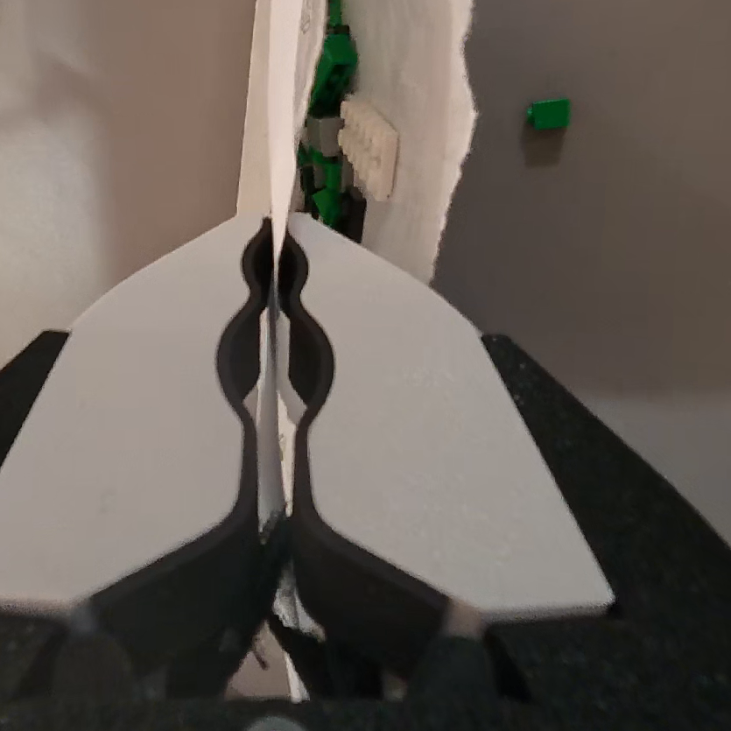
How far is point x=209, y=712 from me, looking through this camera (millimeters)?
Roughly 55 mm.
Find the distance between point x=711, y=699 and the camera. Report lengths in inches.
Roughly 2.6 in.
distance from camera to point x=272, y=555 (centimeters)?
Roughly 10.6 cm.
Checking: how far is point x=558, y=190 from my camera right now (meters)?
Roughly 0.225 m.
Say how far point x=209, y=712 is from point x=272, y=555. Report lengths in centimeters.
Roughly 5.1 cm.
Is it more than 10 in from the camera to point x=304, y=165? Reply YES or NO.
NO.
